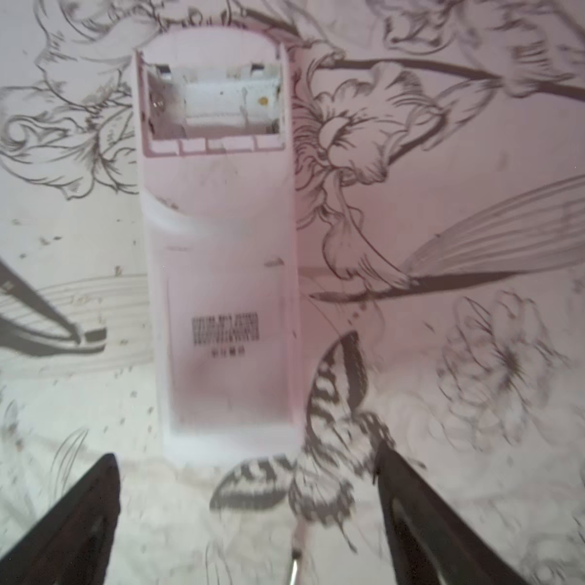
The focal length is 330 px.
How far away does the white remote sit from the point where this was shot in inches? 4.6
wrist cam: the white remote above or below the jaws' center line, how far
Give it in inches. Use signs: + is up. 1.7
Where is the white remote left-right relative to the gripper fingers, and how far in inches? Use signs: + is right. -0.3
